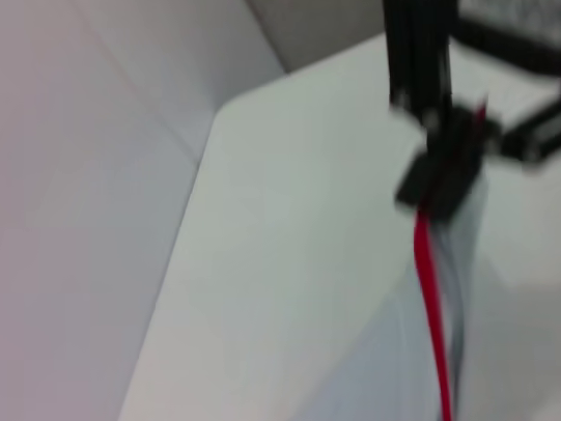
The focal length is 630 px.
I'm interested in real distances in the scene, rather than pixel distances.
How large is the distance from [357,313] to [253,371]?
0.081 m

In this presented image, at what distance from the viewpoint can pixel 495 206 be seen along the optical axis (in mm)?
416

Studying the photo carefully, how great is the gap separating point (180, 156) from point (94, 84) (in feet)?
0.390

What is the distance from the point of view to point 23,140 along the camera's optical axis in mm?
437

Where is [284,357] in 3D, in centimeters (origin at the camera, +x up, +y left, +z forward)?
(-9.8, -0.3, 42.0)

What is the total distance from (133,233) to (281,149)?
0.518 ft

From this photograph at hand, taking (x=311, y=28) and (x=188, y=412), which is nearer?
(x=188, y=412)

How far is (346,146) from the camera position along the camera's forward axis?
0.534 m

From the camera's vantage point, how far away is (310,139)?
1.875 ft

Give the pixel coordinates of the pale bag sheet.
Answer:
[461,304]

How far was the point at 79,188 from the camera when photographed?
0.475 metres

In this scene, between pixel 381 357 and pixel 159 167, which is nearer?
pixel 381 357

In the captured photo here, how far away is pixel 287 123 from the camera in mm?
613

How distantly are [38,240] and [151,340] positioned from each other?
12.3 centimetres

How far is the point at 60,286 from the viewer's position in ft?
1.444

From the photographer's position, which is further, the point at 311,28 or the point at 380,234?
the point at 311,28

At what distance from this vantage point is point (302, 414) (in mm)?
387

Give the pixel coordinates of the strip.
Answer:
(432,304)

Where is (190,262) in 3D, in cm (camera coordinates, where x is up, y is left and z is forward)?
(-4.5, 7.7, 54.0)
